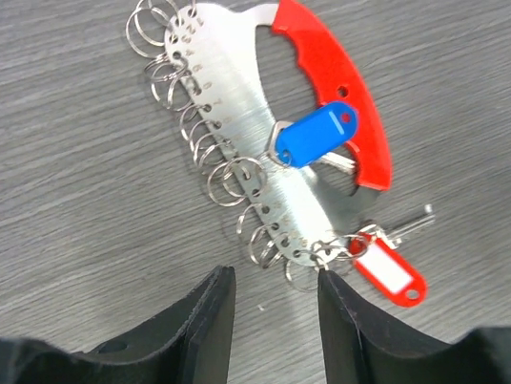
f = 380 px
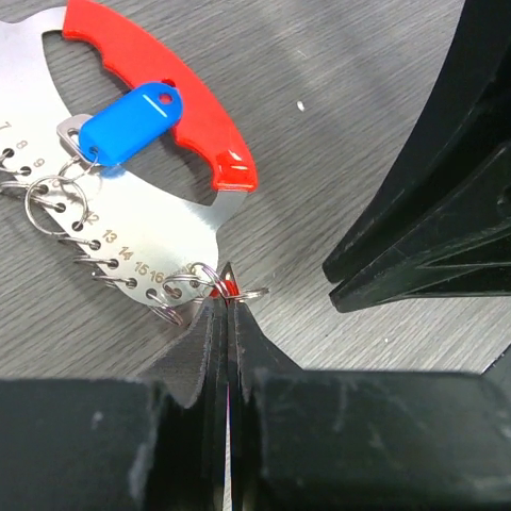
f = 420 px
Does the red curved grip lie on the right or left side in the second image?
left
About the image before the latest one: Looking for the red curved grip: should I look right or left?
right
